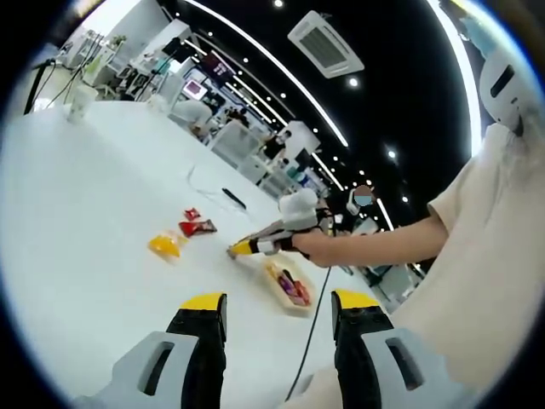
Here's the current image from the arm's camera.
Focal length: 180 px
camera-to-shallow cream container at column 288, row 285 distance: 44 cm
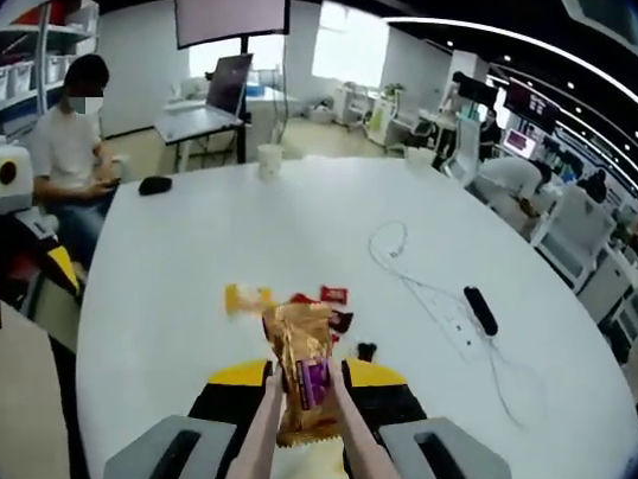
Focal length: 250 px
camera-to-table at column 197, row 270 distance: 39 cm
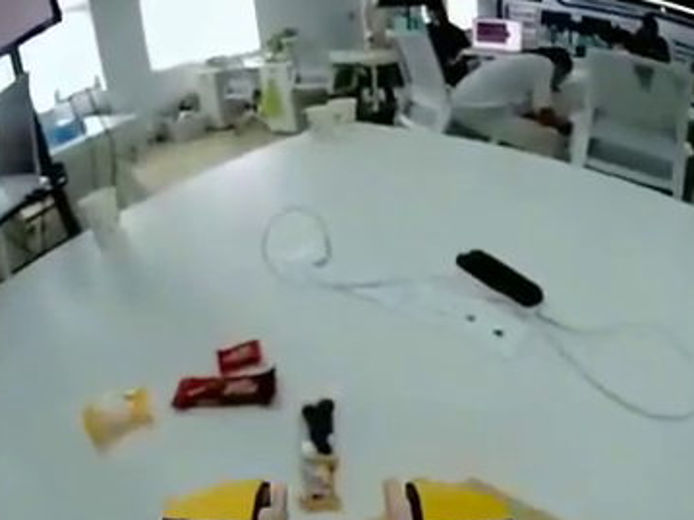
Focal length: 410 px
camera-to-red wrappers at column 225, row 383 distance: 33 cm
